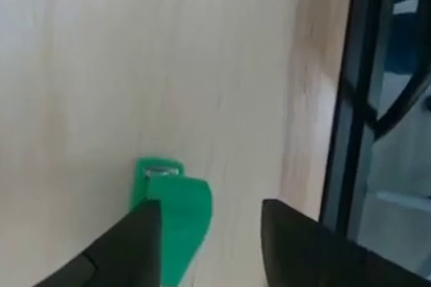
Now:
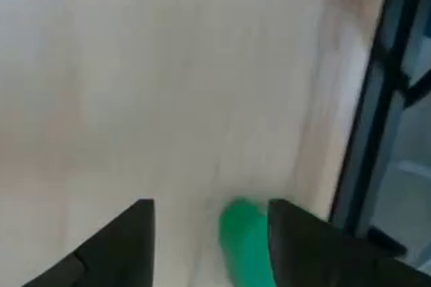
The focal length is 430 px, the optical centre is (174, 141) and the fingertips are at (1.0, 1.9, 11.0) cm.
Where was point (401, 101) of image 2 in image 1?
[371, 134]
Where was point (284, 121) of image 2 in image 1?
[264, 157]
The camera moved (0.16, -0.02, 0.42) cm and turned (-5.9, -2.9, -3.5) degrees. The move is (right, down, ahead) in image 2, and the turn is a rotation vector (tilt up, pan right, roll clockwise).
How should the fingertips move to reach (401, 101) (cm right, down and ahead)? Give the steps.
Same point in image 1: (371, 134)
Lens distortion: small
With the camera's turn undone = (371, 134) rotated by (5.9, 2.9, 3.5) degrees = (401, 102)
Parallax in y = 102 - 101 = 1 px, too small to triangulate
Depth ≈ 16.1 cm
Right of the camera = (x - centre x) × depth / focal length = (401 - 174) × 16.1 / 430 = 8.5 cm
Down from the camera = (y - centre y) × depth / focal length = (101 - 141) × 16.1 / 430 = -1.5 cm
Offset = (right, down, depth) - fingertips = (8.5, -1.5, 16.1) - (1.0, 1.9, 11.0) = (7.5, -3.4, 5.1) cm
Between the fingers? no
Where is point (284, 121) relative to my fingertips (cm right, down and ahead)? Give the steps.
Same point in image 1: (264, 157)
Lens distortion: small
With the camera's turn undone = (264, 157) rotated by (5.9, 2.9, 3.5) degrees = (287, 119)
Parallax in x = 287 - 284 = 3 px, too small to triangulate
Depth ≈ 14.7 cm
Right of the camera = (x - centre x) × depth / focal length = (284 - 174) × 14.7 / 430 = 3.8 cm
Down from the camera = (y - centre y) × depth / focal length = (121 - 141) × 14.7 / 430 = -0.7 cm
Offset = (right, down, depth) - fingertips = (3.8, -0.7, 14.7) - (1.0, 1.9, 11.0) = (2.8, -2.6, 3.7) cm
Between the fingers? no
